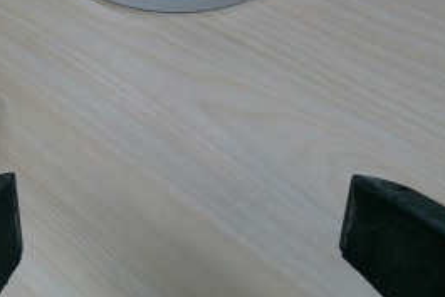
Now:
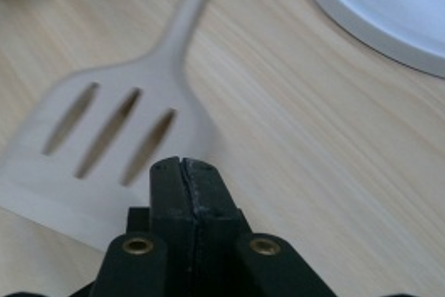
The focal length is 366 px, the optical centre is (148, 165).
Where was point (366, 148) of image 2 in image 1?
[117, 80]
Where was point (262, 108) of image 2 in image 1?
[34, 72]
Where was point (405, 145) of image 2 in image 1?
[147, 69]
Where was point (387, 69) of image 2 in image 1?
[131, 16]
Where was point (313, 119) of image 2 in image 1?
[74, 70]
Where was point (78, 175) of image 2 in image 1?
out of view
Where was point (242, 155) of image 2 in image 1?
[20, 111]
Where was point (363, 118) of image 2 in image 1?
[114, 58]
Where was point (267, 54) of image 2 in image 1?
[37, 29]
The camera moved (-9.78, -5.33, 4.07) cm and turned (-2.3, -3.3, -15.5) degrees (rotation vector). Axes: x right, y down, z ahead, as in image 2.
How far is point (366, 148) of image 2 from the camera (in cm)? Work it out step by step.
In image 1: (117, 80)
Lens distortion: small
With the camera's turn undone = (117, 80) rotated by (2.3, 3.3, 15.5) degrees = (164, 62)
Disparity in x = 164 - 366 = -202 px
Pixels from centre = 164 - 148 = 16 px
Depth = (focal length * move right - pixels from centre * move ahead) / disparity = (366 * (-9.78) - 16 * 4.07) / (-202) = (-3579.48 - 65.12) / (-202) = -3644.6 / (-202) = 18.0 cm
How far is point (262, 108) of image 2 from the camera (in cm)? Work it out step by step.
In image 1: (34, 72)
Lens distortion: small
With the camera's turn undone = (34, 72) rotated by (2.3, 3.3, 15.5) degrees = (86, 33)
Disparity in x = 86 - 262 = -176 px
Pixels from centre = 86 - 148 = -62 px
Depth = (focal length * move right - pixels from centre * move ahead) / disparity = (366 * (-9.78) - (-62) * 4.07) / (-176) = (-3579.48 - (-252.34)) / (-176) = -3327.14 / (-176) = 18.9 cm
